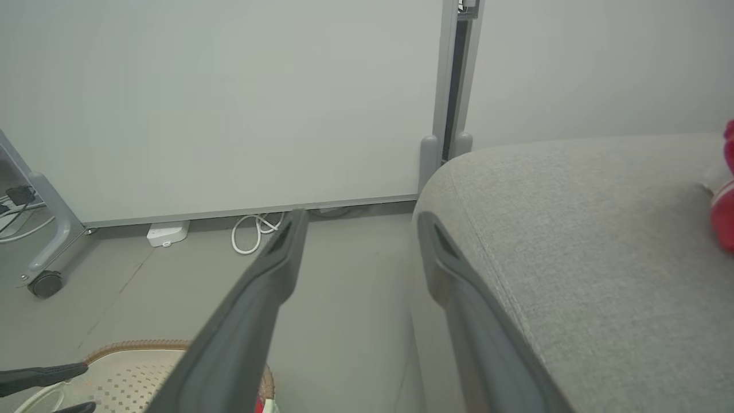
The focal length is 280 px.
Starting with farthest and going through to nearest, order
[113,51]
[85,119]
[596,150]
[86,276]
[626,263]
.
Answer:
[86,276] → [85,119] → [113,51] → [596,150] → [626,263]

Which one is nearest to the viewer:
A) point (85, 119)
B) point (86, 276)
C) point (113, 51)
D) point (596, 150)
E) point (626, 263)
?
point (626, 263)

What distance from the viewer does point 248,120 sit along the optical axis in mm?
599

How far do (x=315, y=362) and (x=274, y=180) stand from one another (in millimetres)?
415

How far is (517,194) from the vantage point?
0.862 feet

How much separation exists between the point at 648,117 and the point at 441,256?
2.927 feet

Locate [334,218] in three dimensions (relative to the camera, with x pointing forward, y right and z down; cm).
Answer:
(80.6, -8.7, 4.0)

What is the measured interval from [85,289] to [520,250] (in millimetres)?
924

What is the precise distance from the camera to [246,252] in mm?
715

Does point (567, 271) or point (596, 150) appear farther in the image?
point (596, 150)

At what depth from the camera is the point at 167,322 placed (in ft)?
1.868

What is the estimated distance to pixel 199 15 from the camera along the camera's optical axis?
48.2 cm

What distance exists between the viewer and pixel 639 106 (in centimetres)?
62.3

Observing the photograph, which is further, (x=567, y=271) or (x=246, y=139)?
(x=246, y=139)

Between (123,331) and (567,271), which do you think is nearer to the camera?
(567,271)

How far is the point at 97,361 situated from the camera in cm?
35.8

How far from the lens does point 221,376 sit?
0.181 feet

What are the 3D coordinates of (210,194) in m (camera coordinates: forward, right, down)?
(0.703, -0.389, -0.026)

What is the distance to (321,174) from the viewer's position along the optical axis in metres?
0.687

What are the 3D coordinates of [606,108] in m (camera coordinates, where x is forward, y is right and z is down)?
(0.622, 0.555, -0.221)

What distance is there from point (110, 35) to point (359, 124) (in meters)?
0.490

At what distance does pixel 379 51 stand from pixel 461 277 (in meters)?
0.556

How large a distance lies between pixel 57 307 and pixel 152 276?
211 millimetres
